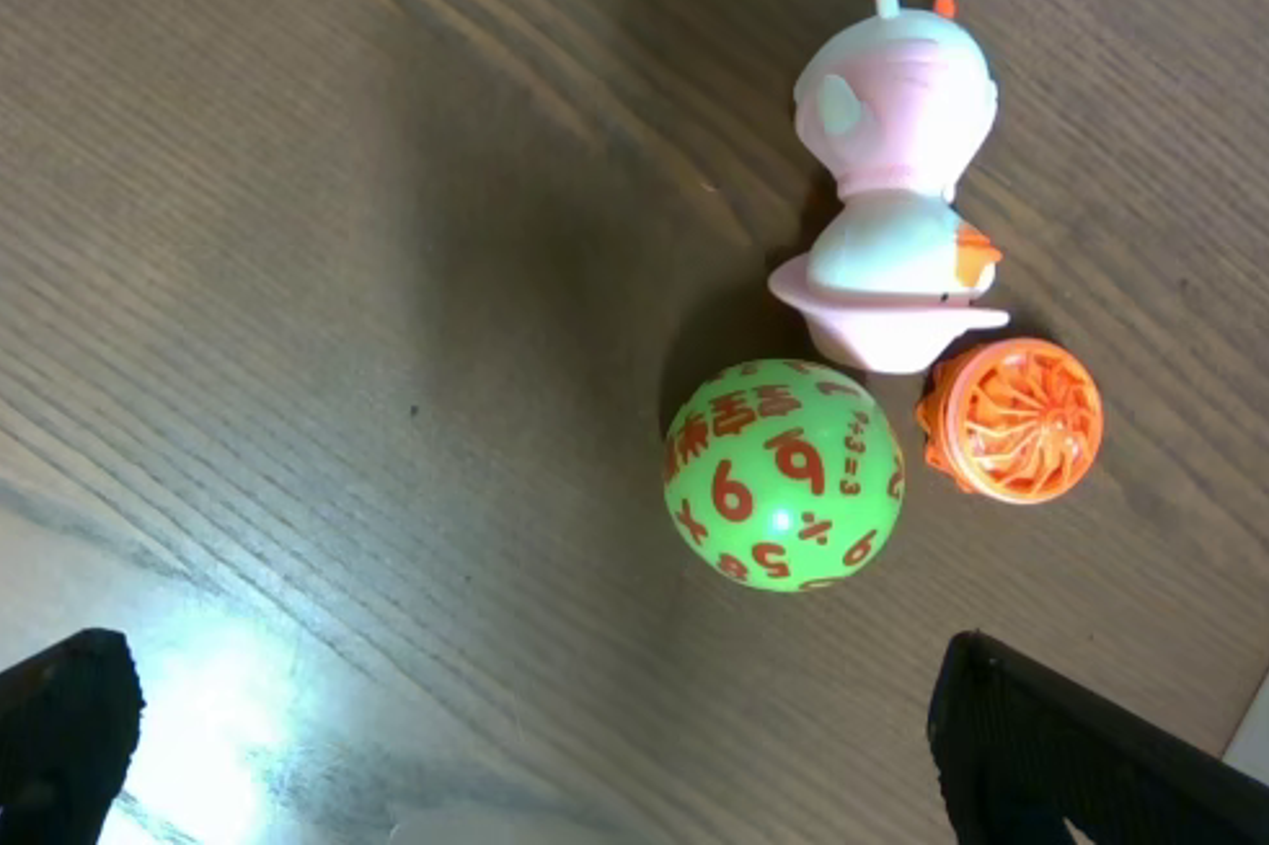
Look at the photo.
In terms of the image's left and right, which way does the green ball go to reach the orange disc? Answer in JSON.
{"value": "right"}
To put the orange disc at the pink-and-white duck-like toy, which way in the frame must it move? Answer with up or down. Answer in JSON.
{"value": "up"}
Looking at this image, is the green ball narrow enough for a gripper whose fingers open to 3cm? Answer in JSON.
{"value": false}
